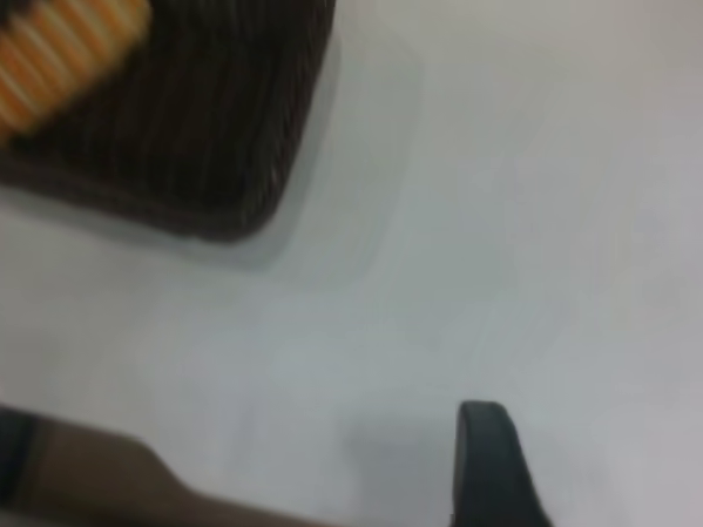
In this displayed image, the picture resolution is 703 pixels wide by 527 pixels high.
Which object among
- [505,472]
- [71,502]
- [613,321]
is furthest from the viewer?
[613,321]

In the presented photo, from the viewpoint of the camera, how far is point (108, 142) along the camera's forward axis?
519 millimetres

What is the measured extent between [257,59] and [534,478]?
364 millimetres

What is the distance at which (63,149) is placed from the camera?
517 millimetres

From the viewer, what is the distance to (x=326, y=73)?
551mm

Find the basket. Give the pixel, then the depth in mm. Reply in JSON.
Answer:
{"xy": [215, 142], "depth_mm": 524}

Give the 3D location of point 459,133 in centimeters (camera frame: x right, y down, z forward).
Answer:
(8.2, -9.9, 54.7)

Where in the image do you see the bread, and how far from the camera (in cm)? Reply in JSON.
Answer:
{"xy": [49, 59], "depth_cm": 48.1}

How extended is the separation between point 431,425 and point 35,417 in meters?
0.276

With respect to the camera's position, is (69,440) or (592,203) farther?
(592,203)

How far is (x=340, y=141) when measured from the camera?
54.2 centimetres

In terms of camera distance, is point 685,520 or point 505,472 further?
point 685,520

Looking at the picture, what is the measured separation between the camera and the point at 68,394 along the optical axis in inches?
19.58

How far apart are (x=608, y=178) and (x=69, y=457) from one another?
43.9 cm

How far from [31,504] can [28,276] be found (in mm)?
158

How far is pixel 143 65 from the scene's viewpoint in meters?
0.530

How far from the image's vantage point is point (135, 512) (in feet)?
1.591

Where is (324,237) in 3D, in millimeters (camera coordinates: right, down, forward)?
(-20, -19, 528)

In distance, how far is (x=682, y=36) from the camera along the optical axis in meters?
0.570
